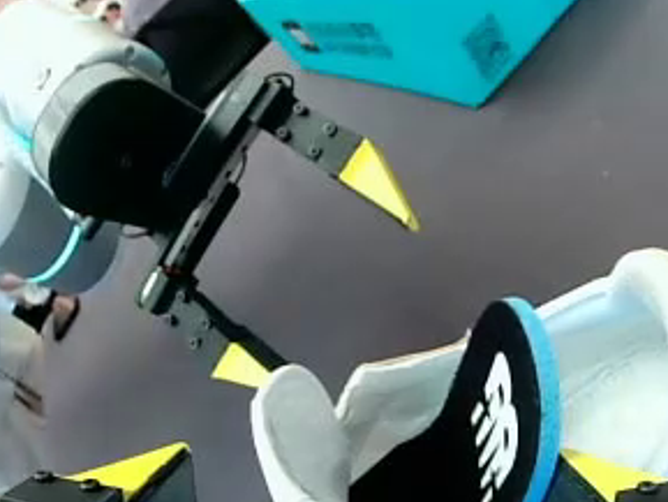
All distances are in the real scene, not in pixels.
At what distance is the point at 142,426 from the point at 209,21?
1504 mm

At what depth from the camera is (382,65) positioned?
1.489ft

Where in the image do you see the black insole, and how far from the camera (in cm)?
[488,424], 11.3 cm

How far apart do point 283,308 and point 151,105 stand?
0.23 m

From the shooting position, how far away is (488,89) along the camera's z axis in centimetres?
37.8

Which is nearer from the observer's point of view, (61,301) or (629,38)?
(629,38)

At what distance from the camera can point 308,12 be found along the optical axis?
0.47 m

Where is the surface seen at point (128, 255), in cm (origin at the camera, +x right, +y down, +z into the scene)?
(-31.7, 0.4, 70.4)

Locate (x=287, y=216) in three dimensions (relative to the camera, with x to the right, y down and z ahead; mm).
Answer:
(-45, -34, 475)

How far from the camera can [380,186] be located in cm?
19.7

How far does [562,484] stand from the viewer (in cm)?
9.0

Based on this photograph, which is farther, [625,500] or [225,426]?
[225,426]

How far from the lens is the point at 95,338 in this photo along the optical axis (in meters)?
0.63

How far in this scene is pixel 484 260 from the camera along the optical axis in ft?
0.99

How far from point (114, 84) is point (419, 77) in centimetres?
30.0

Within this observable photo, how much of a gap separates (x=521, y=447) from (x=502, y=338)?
26 millimetres

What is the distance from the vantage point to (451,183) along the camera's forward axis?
0.36 meters

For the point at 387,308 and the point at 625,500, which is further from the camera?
the point at 387,308
